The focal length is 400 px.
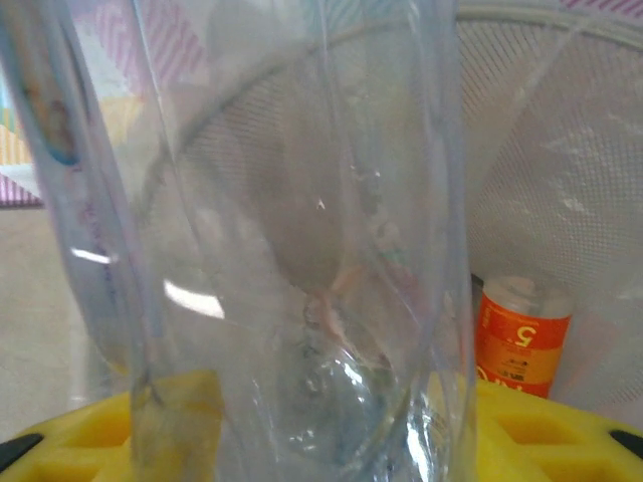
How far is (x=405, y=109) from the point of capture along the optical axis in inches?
6.40

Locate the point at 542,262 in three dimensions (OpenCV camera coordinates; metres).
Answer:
(0.151, 0.014, 0.263)

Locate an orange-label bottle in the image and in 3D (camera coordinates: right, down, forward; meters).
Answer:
(519, 336), at (0.134, 0.062, 0.258)

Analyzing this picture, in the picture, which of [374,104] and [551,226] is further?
[551,226]

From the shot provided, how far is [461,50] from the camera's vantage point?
0.618 feet

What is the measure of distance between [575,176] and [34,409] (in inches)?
21.59

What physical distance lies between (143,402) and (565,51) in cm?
20.4

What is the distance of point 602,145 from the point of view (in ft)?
0.60

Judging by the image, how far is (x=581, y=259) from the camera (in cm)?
22.8

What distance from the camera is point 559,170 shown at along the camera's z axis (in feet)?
0.68

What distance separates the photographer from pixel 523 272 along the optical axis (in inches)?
10.97

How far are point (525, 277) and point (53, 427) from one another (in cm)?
28.4

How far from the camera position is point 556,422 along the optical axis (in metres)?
0.07

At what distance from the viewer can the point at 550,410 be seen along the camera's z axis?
0.227 ft

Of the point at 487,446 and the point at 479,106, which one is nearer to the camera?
the point at 487,446

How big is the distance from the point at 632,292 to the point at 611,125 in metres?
0.09

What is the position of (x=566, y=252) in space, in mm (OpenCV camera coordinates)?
(151, 6, 237)

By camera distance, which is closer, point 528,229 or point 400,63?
point 400,63

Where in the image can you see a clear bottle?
(301, 201)
